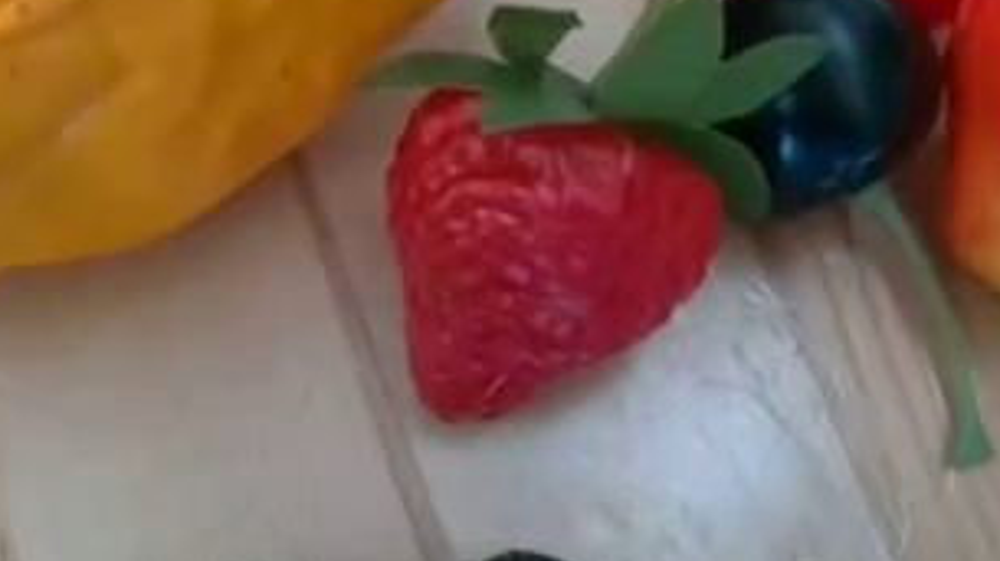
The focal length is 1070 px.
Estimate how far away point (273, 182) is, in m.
0.120
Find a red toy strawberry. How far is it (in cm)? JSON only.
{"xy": [565, 178], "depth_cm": 9.0}
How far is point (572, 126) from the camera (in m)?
0.090
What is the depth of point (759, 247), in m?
0.118
